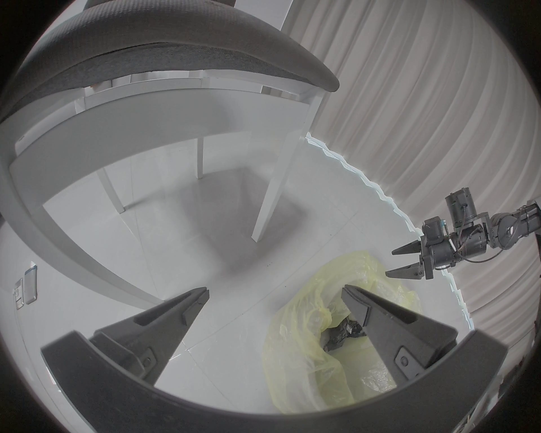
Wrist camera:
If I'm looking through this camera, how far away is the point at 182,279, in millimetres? around 325 millimetres
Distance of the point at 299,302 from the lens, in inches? around 6 inches
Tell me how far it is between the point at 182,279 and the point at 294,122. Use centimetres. around 42 centimetres
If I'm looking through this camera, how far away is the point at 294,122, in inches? around 7 inches
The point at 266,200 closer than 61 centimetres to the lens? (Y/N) Y
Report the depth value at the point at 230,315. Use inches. around 12 inches
